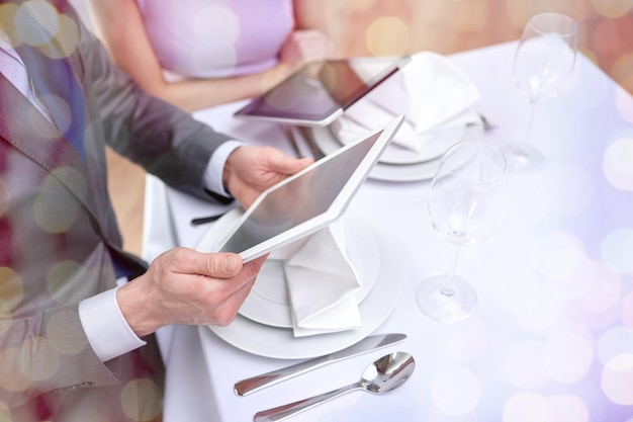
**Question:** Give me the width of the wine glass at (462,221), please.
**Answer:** 78 millimeters

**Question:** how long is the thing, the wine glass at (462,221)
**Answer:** 213 millimeters

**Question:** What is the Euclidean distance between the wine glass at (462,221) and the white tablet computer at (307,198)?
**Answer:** 186 millimeters

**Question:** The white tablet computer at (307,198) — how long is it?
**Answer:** 252 millimeters

